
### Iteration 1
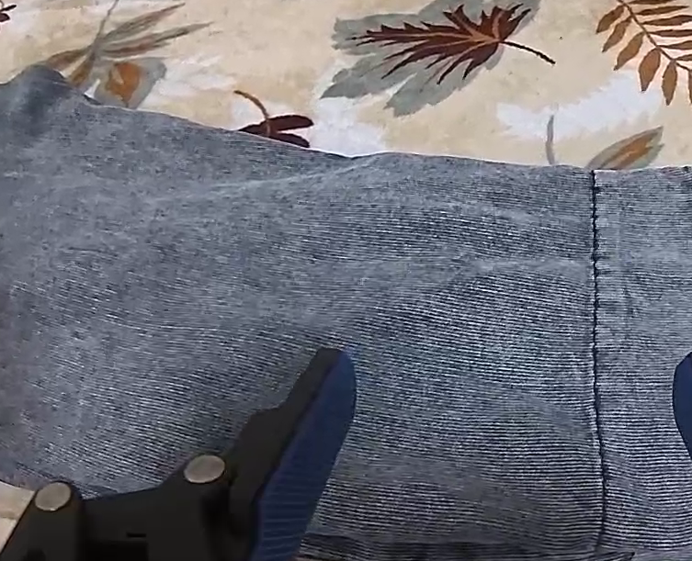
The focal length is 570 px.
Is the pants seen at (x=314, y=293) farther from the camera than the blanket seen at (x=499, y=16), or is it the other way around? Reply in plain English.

Between the pants seen at (x=314, y=293) and the blanket seen at (x=499, y=16), the greater distance from the camera belongs to the blanket.

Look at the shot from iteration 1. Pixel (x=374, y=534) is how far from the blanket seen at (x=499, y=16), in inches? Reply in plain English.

The direct distance between the blanket seen at (x=499, y=16) and pixel (x=374, y=534) works out to 13.3 in.


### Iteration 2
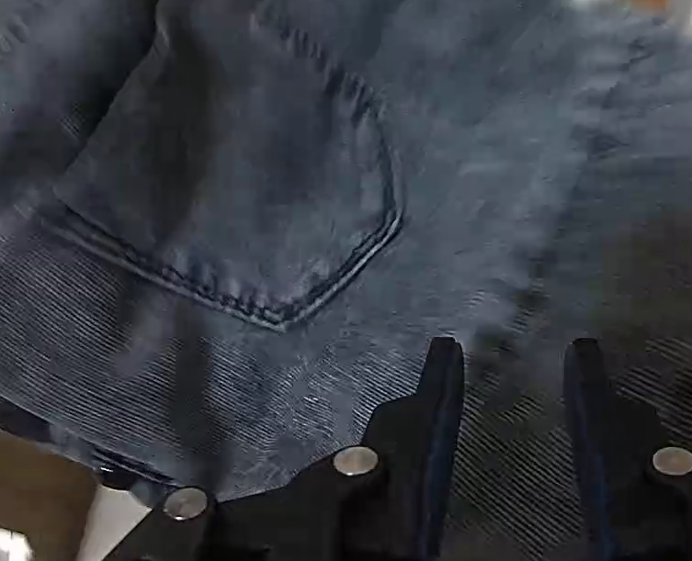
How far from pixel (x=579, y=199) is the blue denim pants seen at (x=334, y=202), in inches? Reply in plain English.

The blue denim pants seen at (x=334, y=202) and pixel (x=579, y=199) sit about 3.5 in from each other.

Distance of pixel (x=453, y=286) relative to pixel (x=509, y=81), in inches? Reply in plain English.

A straight line from pixel (x=509, y=81) to pixel (x=453, y=286) would be 2.9 in long.


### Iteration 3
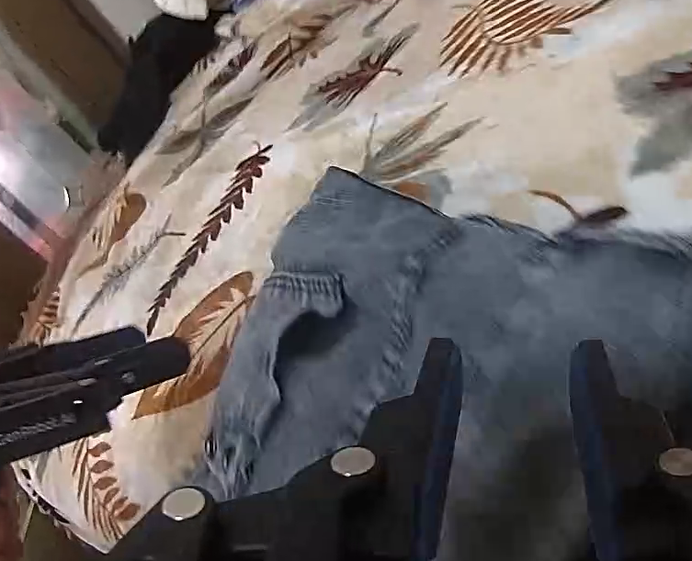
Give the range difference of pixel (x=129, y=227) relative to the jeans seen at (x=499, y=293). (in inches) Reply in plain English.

The distance from the camera to pixel (x=129, y=227) exceeds that to the jeans seen at (x=499, y=293) by 19.8 in.

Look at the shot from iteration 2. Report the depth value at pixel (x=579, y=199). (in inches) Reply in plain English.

The depth of pixel (x=579, y=199) is 5.6 in.

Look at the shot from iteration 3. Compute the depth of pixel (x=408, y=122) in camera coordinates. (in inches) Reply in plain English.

The range from the camera to pixel (x=408, y=122) is 16.9 in.

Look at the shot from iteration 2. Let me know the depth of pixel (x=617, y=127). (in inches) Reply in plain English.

Pixel (x=617, y=127) has a depth from the camera of 5.5 in.

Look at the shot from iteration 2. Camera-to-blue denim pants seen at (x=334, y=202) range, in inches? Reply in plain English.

The camera is separated from the blue denim pants seen at (x=334, y=202) by 7.9 in.

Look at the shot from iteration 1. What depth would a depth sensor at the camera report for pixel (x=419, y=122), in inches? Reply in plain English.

The camera sees pixel (x=419, y=122) at a depth of 11.9 in.

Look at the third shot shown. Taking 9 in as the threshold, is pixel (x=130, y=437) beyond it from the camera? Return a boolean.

true

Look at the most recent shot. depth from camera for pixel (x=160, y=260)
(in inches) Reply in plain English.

Pixel (x=160, y=260) appears at a camera distance of 22.9 in.

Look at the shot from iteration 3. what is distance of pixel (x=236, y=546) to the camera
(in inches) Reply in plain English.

The z-distance from the camera to pixel (x=236, y=546) is 3.0 in.

